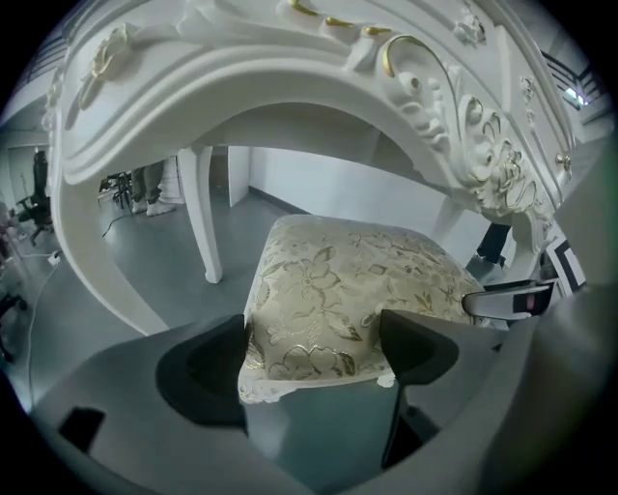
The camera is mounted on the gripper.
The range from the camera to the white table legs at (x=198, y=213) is 39.2 centimetres.
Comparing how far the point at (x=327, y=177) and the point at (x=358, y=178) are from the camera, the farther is the point at (x=327, y=177).
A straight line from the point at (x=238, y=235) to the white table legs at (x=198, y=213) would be 58.3 centimetres long.
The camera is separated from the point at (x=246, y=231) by 102.1 centimetres.
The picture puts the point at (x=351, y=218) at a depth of 101.6 centimetres.
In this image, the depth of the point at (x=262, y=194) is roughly 165.9 centimetres.
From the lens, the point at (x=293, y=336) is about 6.9 centimetres away.
